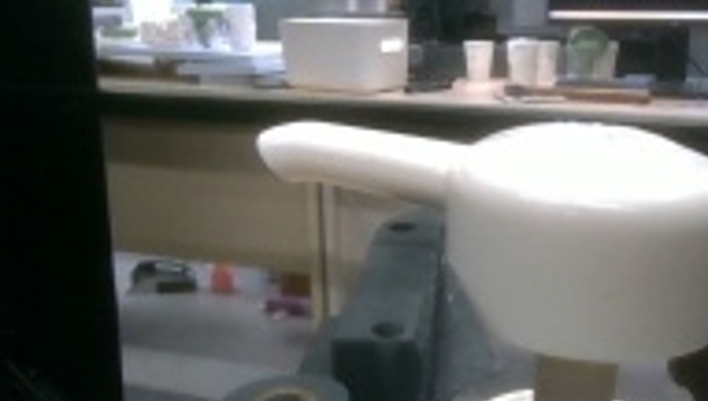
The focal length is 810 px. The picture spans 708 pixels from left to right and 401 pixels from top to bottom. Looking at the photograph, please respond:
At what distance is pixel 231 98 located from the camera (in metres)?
1.247

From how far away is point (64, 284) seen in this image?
60.55 inches

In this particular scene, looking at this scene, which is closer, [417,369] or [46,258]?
[417,369]

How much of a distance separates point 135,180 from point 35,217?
0.479 m

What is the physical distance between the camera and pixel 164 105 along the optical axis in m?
1.292

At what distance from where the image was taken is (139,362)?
87.85 inches

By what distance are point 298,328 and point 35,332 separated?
2.995 feet

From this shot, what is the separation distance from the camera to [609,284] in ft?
0.249

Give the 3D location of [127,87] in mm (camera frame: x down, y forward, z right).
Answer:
(-175, 1338, -341)

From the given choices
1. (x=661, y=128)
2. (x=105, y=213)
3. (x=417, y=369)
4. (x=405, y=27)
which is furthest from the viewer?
(x=405, y=27)

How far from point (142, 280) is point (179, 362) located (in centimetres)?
56.5

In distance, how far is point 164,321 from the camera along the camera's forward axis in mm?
2485

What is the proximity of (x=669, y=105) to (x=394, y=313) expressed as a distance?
160.5 cm

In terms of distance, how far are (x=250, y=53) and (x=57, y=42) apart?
58.8 centimetres

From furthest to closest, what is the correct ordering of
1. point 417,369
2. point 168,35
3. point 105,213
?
1. point 168,35
2. point 105,213
3. point 417,369

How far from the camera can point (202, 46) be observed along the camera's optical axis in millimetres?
1997

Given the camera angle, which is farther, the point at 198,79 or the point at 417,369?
the point at 198,79

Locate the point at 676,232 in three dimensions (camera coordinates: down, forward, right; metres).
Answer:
(0.003, 0.075, 0.031)

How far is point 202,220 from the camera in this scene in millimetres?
1937

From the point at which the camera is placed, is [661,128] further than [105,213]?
No

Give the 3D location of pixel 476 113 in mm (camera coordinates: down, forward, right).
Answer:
(-126, 1162, 180)

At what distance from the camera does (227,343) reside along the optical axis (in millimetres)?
2315

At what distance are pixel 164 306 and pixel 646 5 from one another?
1.661 metres
